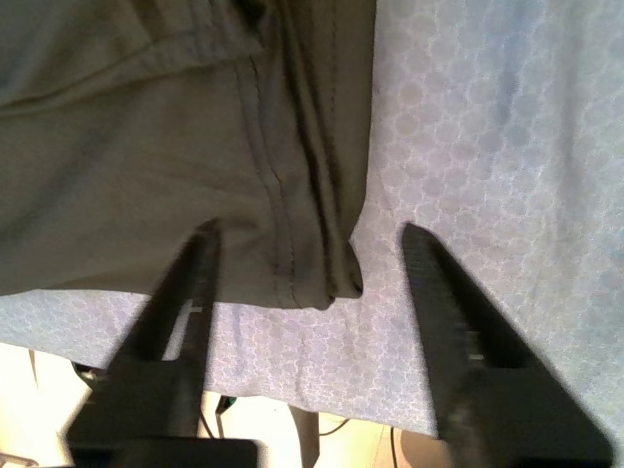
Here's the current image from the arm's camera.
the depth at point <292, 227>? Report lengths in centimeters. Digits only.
12.5
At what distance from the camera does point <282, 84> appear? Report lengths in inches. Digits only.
4.6
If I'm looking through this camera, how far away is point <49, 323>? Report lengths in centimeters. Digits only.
20.2
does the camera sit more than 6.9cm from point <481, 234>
yes
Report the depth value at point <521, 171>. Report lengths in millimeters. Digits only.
128
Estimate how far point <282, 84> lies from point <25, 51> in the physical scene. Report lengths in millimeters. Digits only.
77
